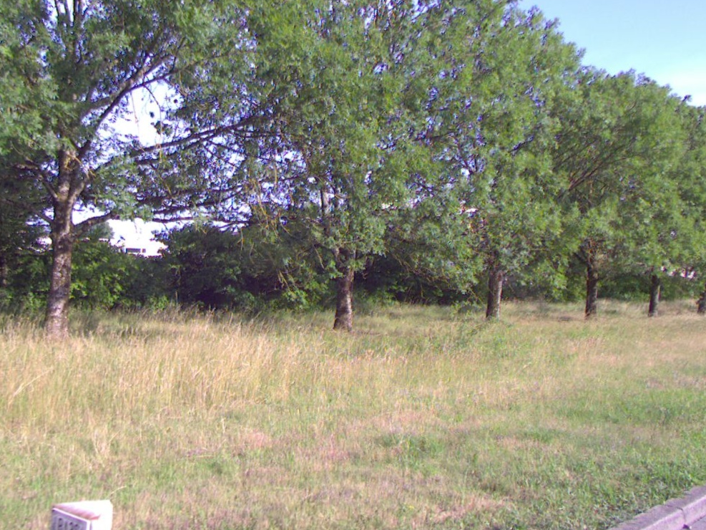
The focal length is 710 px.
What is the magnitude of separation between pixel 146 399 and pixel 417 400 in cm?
362

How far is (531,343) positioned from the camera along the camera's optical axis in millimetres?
18087

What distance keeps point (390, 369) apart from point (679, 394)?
13.4 ft

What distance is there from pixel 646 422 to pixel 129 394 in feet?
19.4

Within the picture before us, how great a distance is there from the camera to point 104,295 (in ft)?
76.1

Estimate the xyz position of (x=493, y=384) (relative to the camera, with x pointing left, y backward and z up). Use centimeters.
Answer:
(-214, -1174, -181)

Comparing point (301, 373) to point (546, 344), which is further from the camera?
point (546, 344)

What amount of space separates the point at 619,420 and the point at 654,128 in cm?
2099

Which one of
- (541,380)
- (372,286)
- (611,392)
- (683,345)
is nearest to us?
(611,392)

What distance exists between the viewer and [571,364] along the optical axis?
15.5 m

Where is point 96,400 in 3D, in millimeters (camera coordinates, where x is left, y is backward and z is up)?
(3107, -8225, -1591)

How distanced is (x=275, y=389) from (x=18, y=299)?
1641 cm

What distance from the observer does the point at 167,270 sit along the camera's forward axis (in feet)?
86.9

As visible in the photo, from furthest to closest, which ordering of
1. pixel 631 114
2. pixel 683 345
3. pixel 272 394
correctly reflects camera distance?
pixel 631 114
pixel 683 345
pixel 272 394

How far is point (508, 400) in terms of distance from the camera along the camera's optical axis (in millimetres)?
10330

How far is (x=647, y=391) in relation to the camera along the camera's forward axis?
40.2 feet

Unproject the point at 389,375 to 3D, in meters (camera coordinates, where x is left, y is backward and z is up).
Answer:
(-0.56, -12.05, -1.76)

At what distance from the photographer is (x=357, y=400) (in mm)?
9882

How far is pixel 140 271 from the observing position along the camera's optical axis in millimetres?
26703

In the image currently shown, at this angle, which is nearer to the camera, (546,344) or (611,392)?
(611,392)

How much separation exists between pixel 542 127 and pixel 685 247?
30.5ft

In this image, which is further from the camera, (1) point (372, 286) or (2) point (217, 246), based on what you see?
(1) point (372, 286)

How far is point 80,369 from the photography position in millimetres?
8599
